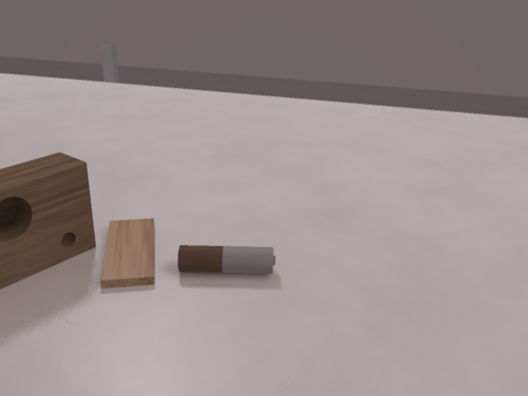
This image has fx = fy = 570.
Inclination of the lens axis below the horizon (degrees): 24 deg
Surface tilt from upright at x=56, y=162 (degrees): 90 deg
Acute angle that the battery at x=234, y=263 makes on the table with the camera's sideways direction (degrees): 0 deg
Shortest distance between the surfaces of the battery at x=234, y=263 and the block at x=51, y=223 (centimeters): 5 centimetres
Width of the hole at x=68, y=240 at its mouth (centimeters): 1 centimetre
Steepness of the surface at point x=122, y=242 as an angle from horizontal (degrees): 0 deg
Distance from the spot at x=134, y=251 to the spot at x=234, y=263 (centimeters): 6 centimetres
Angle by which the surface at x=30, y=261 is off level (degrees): 90 deg
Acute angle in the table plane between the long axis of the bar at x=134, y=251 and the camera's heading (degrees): 10 deg
